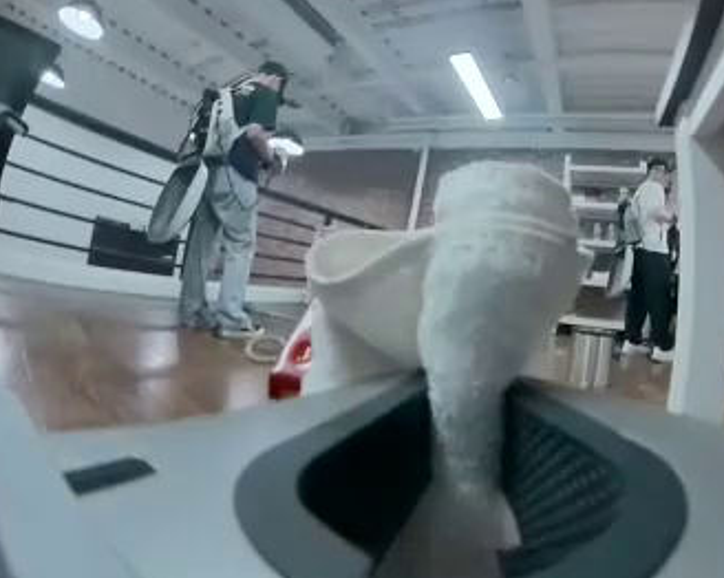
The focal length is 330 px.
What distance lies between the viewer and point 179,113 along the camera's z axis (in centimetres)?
664.6

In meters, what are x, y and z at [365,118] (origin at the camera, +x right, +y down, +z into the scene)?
(-0.065, -2.851, 5.266)

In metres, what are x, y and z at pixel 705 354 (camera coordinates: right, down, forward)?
(0.338, 0.094, 0.236)

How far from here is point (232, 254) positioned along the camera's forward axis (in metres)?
1.945

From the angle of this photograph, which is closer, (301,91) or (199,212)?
(199,212)

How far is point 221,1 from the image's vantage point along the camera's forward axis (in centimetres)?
305.2

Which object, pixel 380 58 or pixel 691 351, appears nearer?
pixel 691 351

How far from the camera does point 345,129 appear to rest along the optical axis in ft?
18.216

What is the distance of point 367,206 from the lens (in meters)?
5.230

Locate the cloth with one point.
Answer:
[466, 301]

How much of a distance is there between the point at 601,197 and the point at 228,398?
12.629 feet

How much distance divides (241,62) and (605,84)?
4.796 meters

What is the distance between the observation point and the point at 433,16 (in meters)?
2.577

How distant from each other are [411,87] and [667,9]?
3148 mm

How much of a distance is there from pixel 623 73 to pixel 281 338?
4.225 m

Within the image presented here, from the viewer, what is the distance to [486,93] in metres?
2.837

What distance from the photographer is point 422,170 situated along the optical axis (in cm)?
472.6

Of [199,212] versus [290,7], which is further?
[290,7]
